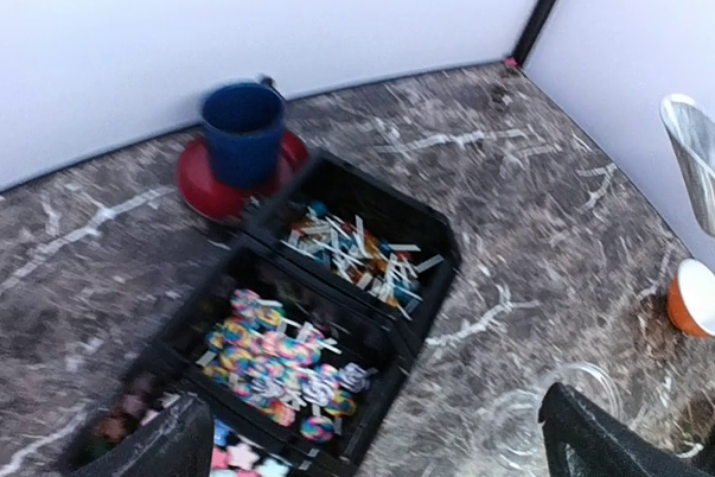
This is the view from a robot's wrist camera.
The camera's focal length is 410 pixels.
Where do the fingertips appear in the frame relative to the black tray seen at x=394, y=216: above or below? below
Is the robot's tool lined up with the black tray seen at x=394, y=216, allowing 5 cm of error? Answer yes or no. no
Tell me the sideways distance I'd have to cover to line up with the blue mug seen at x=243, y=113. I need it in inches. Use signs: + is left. 5.6
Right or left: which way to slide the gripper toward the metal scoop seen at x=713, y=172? right
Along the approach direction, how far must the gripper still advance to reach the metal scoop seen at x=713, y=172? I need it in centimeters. 10.2
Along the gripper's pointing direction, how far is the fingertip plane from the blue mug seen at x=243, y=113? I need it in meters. 0.366
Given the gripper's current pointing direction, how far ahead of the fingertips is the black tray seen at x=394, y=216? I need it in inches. 11.7
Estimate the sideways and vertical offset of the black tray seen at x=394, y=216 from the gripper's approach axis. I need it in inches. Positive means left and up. (-0.8, -3.4)
